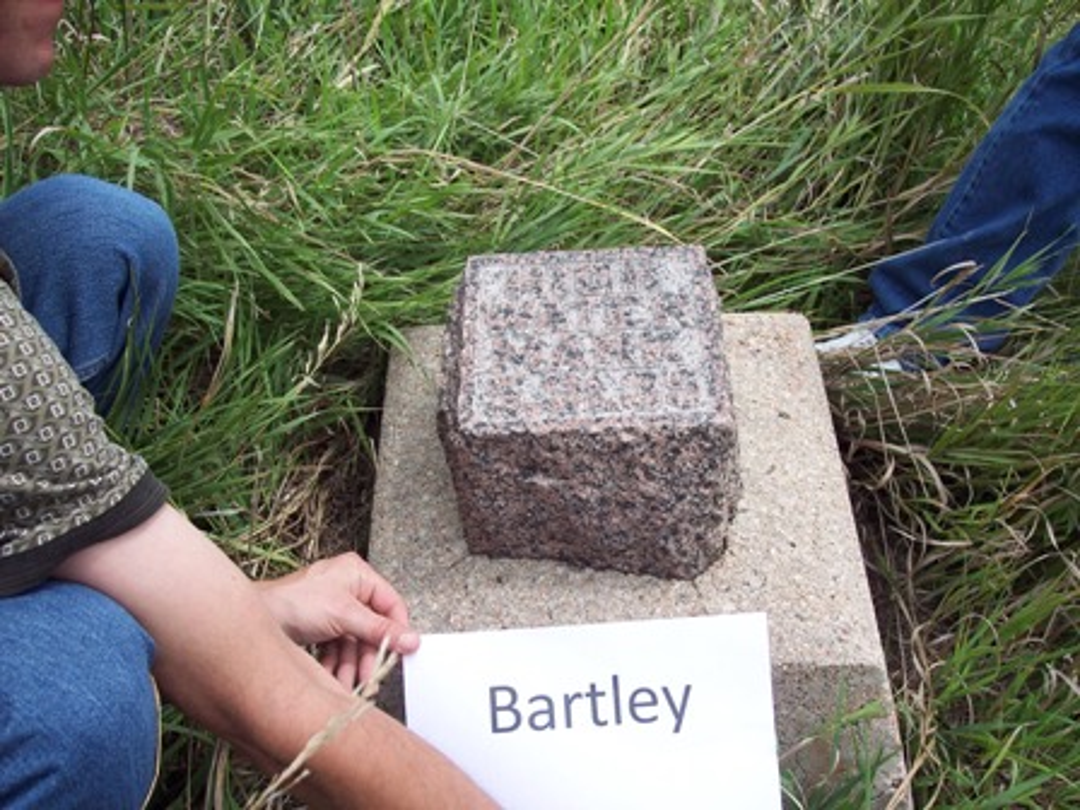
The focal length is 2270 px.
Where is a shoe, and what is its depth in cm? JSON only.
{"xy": [859, 345], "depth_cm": 221.2}
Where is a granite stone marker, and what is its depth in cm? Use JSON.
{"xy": [591, 411], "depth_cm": 180.3}
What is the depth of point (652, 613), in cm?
186.8
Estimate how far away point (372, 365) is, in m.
2.175
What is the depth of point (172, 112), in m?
2.247
